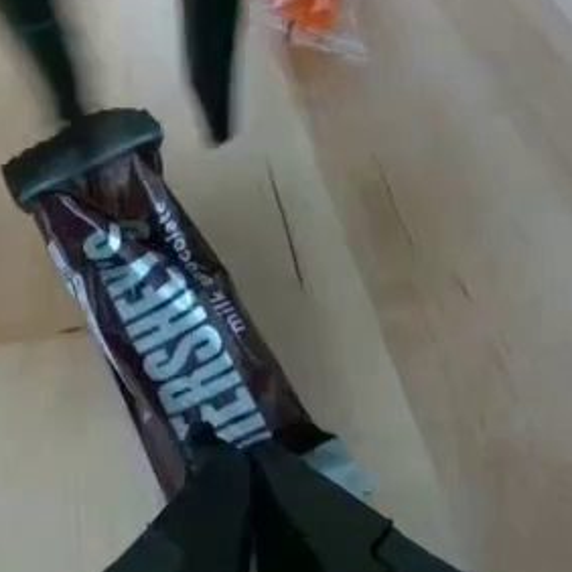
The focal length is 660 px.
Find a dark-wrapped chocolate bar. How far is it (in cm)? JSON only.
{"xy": [191, 360], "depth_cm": 11.0}
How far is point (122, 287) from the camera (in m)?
0.114
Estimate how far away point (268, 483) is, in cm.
8.9
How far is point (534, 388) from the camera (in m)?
0.108
